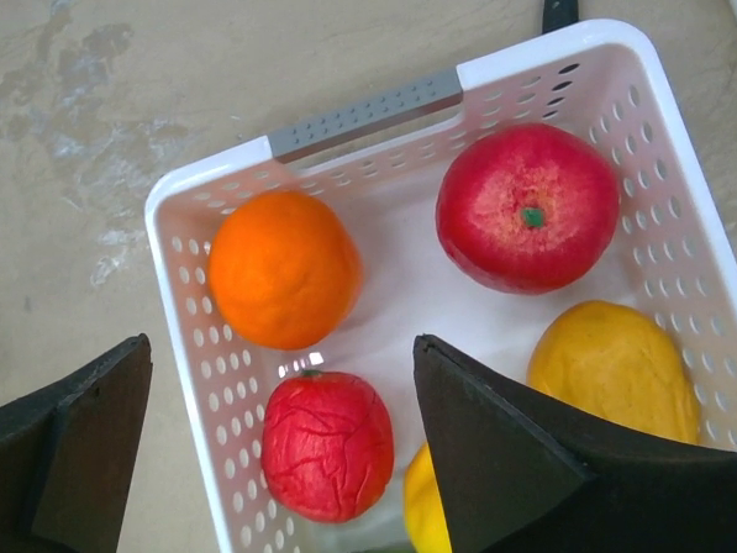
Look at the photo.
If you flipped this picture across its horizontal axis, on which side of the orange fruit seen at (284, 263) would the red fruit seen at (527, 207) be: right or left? Right
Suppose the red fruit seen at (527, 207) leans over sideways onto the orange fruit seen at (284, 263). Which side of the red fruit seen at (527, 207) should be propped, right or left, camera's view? Left
